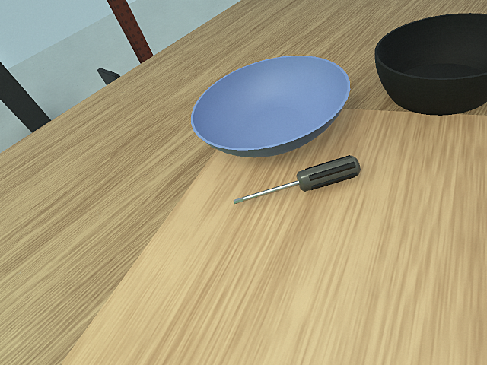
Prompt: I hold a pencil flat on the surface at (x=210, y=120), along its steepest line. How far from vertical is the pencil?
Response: 42°

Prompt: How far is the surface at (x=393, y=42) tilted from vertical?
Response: 10°

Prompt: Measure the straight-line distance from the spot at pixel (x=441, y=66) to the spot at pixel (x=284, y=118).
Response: 0.208 m

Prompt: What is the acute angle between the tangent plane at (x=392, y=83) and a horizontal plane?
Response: 78°

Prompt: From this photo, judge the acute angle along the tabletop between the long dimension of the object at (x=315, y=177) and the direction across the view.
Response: 9°

